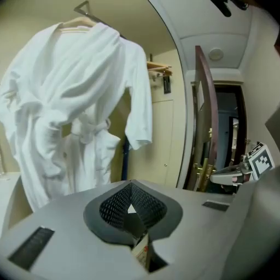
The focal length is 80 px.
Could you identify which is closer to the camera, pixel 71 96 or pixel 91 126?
pixel 71 96

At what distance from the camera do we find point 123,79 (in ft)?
0.96

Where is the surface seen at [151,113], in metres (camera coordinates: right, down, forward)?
(0.044, -0.101, 0.307)

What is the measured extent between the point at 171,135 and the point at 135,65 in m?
0.53

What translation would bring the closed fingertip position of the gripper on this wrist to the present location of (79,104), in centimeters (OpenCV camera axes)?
(-13.9, -13.9, 4.9)

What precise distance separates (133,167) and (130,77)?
0.80m

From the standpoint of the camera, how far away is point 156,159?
71.8cm

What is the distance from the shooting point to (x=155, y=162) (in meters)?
0.72

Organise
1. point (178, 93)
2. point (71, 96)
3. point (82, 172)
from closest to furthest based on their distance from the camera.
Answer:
point (71, 96)
point (82, 172)
point (178, 93)

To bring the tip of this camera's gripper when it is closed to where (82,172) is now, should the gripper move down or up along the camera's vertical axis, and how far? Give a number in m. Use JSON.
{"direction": "down", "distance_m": 0.073}

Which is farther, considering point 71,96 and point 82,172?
point 82,172

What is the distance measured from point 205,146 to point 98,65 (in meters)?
0.72

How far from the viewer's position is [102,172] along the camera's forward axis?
12.81 inches

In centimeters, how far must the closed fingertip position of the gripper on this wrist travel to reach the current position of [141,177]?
77.8

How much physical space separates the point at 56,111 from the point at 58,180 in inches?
8.26

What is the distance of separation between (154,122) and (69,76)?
0.67 m

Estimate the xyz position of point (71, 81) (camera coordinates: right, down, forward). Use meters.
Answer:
(-0.154, -0.139, 0.129)

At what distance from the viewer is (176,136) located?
24.58 inches

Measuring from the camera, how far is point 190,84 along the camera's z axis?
1.07m

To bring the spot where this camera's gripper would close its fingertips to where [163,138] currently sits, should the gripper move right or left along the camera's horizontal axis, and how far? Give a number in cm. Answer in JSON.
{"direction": "right", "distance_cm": 20.3}

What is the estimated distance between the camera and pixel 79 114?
0.17m

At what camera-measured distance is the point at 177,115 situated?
0.61 m

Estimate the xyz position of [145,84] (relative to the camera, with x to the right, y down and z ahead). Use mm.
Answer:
(28, -227, 299)

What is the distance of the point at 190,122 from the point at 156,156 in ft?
2.61

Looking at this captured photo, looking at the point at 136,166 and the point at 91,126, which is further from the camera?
the point at 136,166

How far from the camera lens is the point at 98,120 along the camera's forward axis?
289 mm

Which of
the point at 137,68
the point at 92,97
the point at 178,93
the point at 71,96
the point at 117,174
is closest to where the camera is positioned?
the point at 71,96
